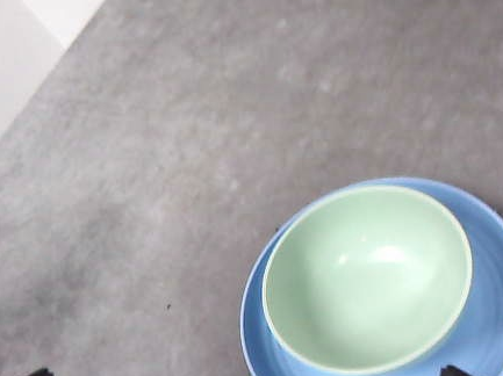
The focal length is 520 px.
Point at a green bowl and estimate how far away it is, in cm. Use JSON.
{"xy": [367, 282], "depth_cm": 39.7}
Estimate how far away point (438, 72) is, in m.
0.461
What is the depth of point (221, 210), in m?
0.503
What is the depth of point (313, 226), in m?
0.392
